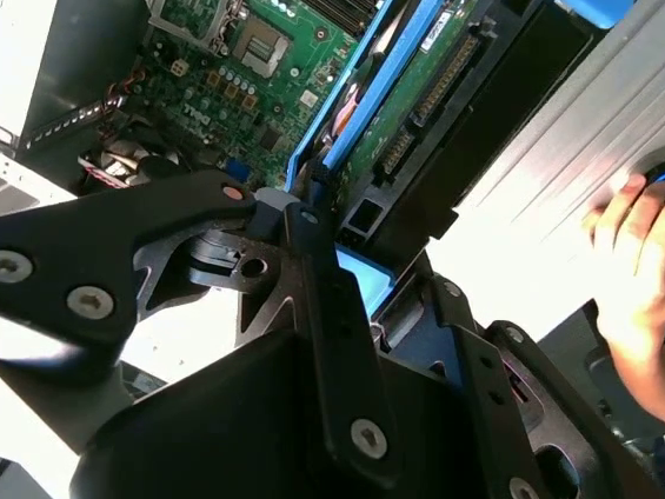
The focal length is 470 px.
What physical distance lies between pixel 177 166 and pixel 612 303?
17.22 inches

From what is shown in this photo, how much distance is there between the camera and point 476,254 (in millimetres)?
499

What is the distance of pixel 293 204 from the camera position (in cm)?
12.1

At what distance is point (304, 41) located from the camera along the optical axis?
387 mm

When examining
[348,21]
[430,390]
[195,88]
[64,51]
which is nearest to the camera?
[430,390]

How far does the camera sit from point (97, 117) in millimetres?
391

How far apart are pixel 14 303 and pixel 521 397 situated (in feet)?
0.35

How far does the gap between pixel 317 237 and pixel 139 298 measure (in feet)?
0.14

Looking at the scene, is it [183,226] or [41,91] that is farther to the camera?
[41,91]

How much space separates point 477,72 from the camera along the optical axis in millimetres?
109

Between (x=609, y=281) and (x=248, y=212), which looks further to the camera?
(x=609, y=281)

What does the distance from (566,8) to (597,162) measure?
39.1cm

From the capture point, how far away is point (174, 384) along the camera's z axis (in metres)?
0.07

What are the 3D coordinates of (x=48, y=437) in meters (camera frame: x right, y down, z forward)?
(-0.038, 0.025, 0.061)

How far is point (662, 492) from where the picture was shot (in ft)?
0.30

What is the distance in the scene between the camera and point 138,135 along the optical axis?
1.218 feet

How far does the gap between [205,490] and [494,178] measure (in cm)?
44.6

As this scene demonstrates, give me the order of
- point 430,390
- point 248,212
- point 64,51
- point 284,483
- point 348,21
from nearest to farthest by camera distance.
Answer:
1. point 284,483
2. point 430,390
3. point 248,212
4. point 64,51
5. point 348,21

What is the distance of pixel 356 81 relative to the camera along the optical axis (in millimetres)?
187

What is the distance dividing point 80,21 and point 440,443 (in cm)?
33.2

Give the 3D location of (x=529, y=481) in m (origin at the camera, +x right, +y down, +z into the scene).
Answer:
(0.031, 0.037, 0.074)

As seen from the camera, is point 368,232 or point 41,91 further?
point 41,91

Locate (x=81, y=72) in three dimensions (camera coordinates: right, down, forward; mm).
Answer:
(-184, -130, 333)
